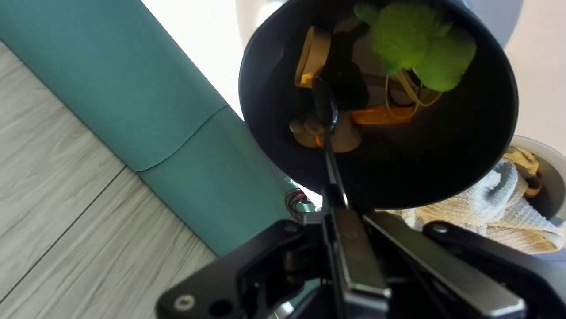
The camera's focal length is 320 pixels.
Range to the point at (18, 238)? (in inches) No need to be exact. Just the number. 43
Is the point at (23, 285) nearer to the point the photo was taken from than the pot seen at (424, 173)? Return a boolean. false
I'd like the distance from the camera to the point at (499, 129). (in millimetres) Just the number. 181
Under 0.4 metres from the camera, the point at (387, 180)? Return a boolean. true
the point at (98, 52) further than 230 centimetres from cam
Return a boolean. false
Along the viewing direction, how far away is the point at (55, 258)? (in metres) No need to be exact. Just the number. 1.18
